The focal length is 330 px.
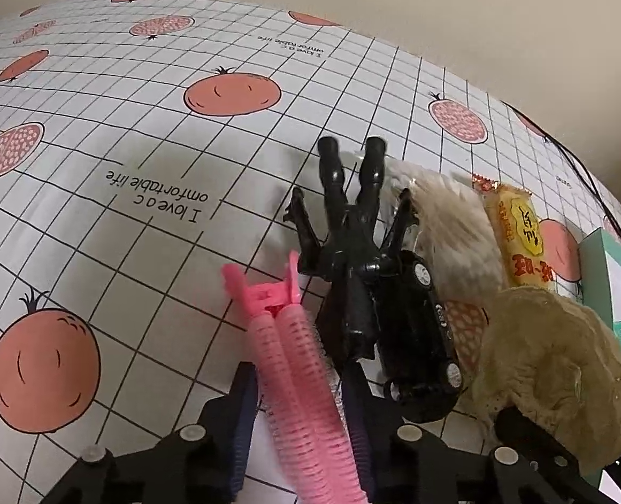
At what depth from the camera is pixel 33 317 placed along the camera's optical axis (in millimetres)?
117

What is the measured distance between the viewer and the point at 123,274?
13.9 centimetres

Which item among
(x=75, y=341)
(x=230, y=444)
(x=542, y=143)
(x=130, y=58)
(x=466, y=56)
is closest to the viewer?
(x=230, y=444)

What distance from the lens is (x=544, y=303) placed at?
0.368ft

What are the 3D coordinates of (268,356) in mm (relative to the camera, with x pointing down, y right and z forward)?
(37, -15, 113)

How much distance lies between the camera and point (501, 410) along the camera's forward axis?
121mm

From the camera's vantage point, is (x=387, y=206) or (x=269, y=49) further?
(x=269, y=49)

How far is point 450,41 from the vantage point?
34.6cm

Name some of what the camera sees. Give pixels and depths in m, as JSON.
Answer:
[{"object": "toy car", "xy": [416, 333], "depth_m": 0.123}, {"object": "pink hair roller", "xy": [303, 402], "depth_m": 0.105}, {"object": "tablecloth", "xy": [94, 219], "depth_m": 0.150}]

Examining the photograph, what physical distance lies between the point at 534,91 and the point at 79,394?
1.844 ft

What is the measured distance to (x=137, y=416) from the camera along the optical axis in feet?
0.362

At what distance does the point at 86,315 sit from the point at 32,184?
109mm

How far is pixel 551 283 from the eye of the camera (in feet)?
0.547

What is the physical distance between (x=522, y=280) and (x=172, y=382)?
0.622 feet

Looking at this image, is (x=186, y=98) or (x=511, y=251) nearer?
(x=511, y=251)

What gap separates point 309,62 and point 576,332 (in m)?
0.283

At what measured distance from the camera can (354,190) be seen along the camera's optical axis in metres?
0.192

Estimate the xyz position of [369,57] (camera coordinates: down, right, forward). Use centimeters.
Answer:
(-20.3, 6.2, 29.4)
